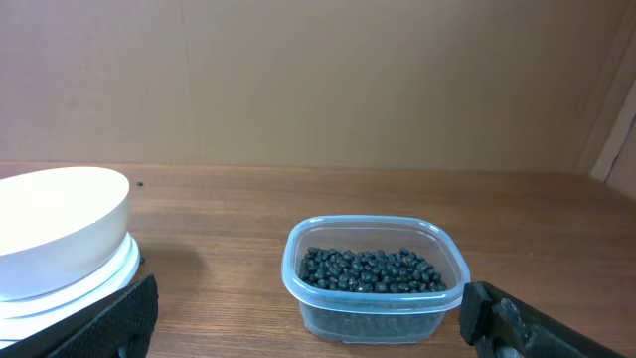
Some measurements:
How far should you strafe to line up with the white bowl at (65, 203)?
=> 0.300 m to the left
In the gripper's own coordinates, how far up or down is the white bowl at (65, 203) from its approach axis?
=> 0.114 m down
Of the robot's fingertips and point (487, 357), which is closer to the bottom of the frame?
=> Point (487, 357)
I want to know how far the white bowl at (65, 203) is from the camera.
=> Approximately 0.381 m
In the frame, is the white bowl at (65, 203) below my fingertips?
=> No
